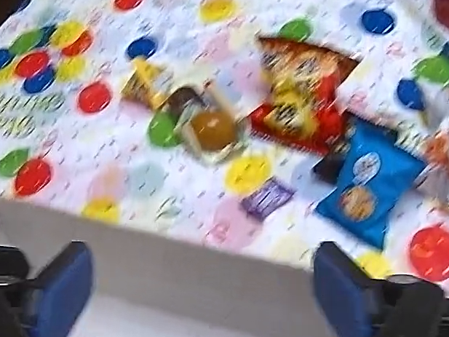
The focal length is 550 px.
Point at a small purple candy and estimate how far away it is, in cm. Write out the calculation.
Pixel: (267, 199)
Opposite edges: (246, 214), (285, 185)
Apparent size = √((285 - 246)² + (214 - 185)²) = 49 px
Actual size ≈ 4.2 cm
Distance = focal length · actual size / apparent size = 550 · 4.2 / 49 = 47.1 cm
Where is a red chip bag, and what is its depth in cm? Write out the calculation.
Pixel: (300, 87)
Opposite edges: (290, 147), (309, 43)
Apparent size = √((309 - 290)² + (147 - 43)²) = 106 px
Actual size ≈ 9.6 cm
Distance = focal length · actual size / apparent size = 550 · 9.6 / 106 = 49.8 cm
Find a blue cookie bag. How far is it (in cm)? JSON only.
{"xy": [364, 183], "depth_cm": 40.2}
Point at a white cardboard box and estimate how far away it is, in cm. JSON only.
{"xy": [180, 255], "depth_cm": 33.1}
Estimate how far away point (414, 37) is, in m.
0.57
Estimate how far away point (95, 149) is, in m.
0.54
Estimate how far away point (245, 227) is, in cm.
44.7
